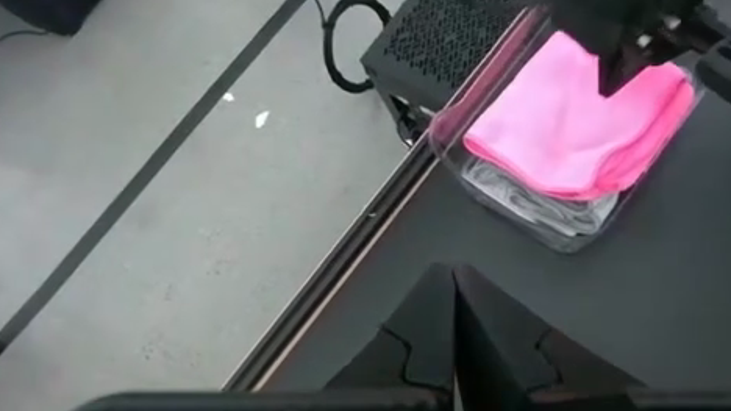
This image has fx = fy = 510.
Say the depth of the black perforated box at [450, 8]. Use m. Round it. Format: JSON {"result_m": 0.9}
what depth is the surface at [97, 88] at
Use m. Round it. Format: JSON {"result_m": 2.0}
I want to know how far the surface at [231, 211] is from the camera. Use m. Round it. Format: JSON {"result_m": 1.6}
In this image, is the surface at [244, 150] over 0.7 meters away from the camera? Format: JSON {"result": true}
